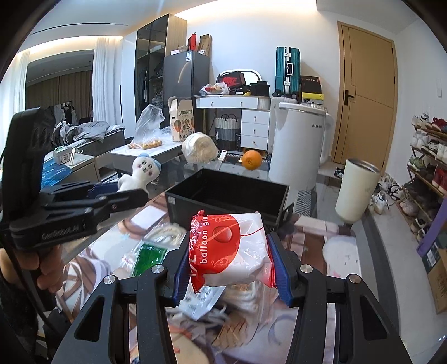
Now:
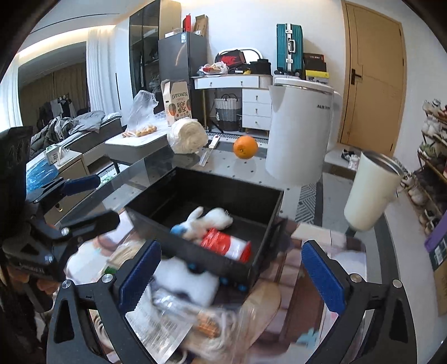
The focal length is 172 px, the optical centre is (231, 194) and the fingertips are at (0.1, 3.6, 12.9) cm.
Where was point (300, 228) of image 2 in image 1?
[301, 219]
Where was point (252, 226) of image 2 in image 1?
[265, 215]
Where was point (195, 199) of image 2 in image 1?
[216, 196]
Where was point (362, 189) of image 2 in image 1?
[348, 187]
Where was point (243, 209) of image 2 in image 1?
[257, 200]
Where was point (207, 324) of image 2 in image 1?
[240, 283]
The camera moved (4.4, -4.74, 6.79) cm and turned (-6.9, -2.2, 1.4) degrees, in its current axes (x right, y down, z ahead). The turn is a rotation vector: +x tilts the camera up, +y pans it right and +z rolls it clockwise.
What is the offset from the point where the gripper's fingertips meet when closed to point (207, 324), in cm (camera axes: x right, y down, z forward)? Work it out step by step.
Match in image 1: (240, 283)
Lens distortion: too large to triangulate
Depth by eye ≈ 12.9 cm
Right of the camera ≈ -2.3 cm
Down from the camera ≈ 12.5 cm
From the fingertips = (right, down, depth) - fingertips = (-2.3, 12.5, 12.9) - (0.1, 3.6, 12.9) = (-2.4, 8.9, 0.0) cm
Is that point where the fingertips would close? no
